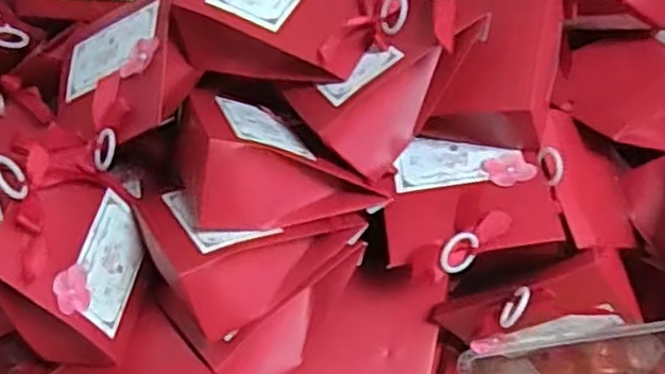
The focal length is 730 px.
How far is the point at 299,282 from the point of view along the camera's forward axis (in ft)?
2.093

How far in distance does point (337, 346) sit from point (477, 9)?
0.323 meters

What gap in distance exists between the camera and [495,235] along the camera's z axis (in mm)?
619

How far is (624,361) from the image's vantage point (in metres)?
0.828

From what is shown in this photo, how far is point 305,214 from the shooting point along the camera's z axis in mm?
646

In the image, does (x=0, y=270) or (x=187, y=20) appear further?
(x=187, y=20)

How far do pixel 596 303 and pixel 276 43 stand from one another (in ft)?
1.205

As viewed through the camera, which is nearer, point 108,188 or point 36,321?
point 36,321

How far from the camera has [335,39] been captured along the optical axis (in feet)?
2.046

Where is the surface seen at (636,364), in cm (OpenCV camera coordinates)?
(34.8, 20.3, 82.5)

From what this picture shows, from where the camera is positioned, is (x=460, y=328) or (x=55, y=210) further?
(x=460, y=328)

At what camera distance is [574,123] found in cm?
76.8

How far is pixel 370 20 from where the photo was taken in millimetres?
648

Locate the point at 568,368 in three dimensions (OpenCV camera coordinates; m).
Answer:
(0.263, 0.202, 0.802)

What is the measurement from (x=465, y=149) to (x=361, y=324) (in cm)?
19.5

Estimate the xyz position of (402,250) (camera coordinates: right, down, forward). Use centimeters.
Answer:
(6.1, 5.6, 64.0)

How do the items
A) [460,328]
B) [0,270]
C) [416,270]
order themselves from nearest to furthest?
[0,270] → [416,270] → [460,328]

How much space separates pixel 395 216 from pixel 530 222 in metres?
0.118

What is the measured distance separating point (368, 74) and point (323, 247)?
0.155m

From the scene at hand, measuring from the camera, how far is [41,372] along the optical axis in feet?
2.317

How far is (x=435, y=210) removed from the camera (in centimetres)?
65.5

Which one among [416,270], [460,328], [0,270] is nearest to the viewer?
[0,270]

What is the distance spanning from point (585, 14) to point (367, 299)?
381 millimetres
